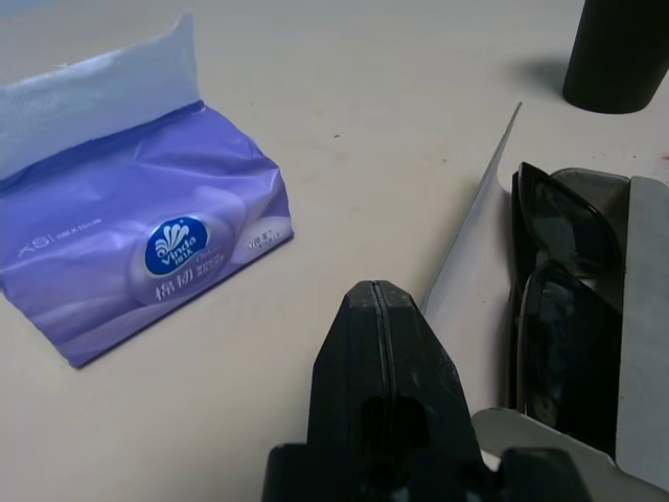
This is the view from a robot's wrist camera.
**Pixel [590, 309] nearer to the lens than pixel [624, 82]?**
yes

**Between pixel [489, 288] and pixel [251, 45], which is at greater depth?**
pixel [251, 45]

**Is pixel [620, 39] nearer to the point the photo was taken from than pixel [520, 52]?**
yes

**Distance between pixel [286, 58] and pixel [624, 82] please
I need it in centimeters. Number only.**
30.1

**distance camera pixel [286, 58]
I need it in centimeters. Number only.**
42.7

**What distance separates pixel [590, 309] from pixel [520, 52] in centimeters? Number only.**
33.3

